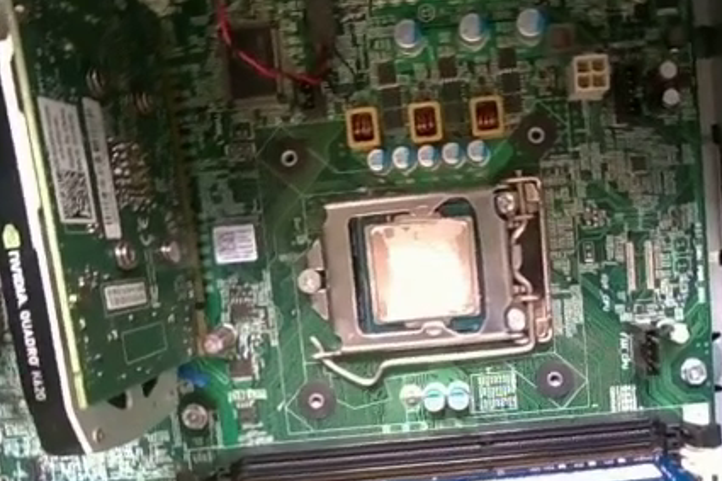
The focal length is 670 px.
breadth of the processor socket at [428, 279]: 0.051 m
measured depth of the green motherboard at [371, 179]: 0.203 m
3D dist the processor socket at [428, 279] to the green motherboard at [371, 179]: 0.035 m
